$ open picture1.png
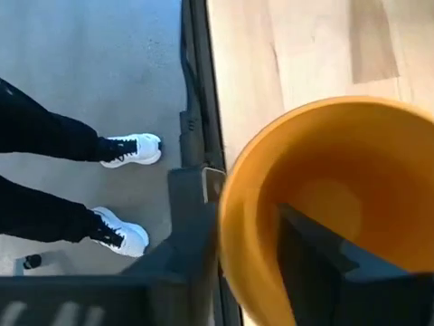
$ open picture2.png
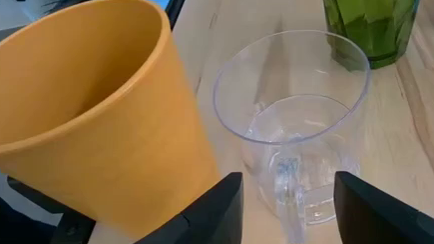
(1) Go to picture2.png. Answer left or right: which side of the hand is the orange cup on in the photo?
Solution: Left
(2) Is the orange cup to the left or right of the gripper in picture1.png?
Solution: Right
